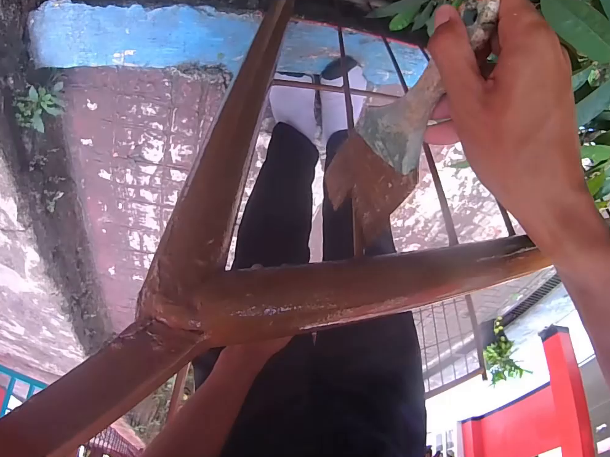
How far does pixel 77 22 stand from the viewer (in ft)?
1.609

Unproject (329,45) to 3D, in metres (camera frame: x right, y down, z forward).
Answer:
(0.059, -0.406, 0.775)

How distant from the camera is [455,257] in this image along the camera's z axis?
9.56 inches

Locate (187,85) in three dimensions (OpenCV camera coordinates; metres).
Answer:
(-0.227, -0.278, 0.675)

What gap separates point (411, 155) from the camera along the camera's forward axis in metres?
0.232

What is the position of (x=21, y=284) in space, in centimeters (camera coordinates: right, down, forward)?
(-75.7, 16.4, 80.4)

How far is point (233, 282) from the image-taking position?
0.206 meters

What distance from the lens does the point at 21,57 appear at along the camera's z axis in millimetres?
466

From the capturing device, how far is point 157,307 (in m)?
0.184

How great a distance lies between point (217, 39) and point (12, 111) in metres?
0.405

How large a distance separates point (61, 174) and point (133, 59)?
1.112ft

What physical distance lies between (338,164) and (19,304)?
1101mm

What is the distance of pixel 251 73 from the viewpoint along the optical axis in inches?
15.42

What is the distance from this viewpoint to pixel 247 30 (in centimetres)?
64.2

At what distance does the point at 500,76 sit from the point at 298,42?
2.128 feet

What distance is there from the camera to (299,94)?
851mm
